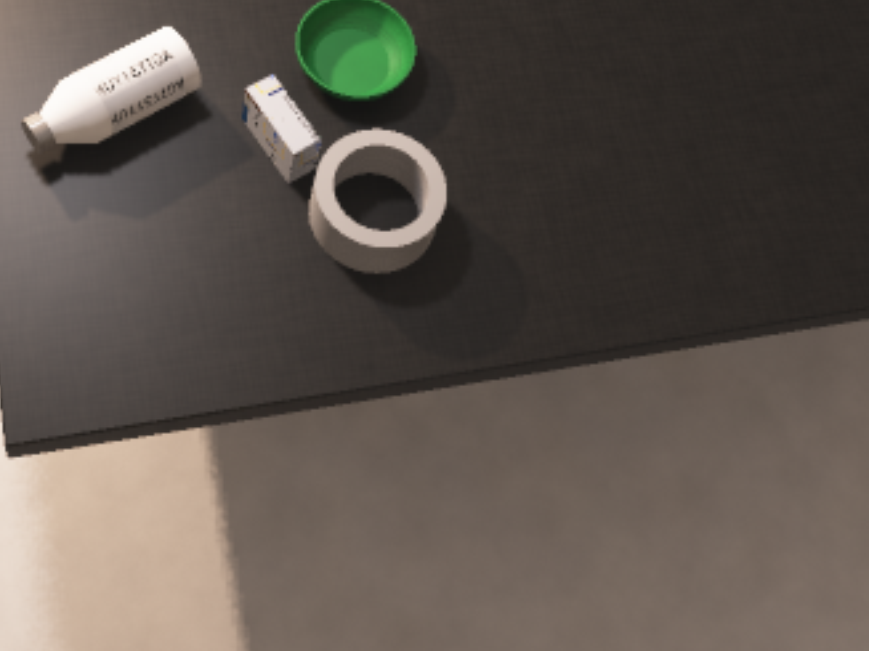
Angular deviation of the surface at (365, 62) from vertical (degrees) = 90
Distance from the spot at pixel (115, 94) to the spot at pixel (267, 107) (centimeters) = 11.8
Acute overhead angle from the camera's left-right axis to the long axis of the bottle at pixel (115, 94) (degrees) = 38
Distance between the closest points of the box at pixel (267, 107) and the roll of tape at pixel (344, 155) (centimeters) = 0.9
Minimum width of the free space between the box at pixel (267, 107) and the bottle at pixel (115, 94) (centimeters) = 3.8
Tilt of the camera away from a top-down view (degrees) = 25
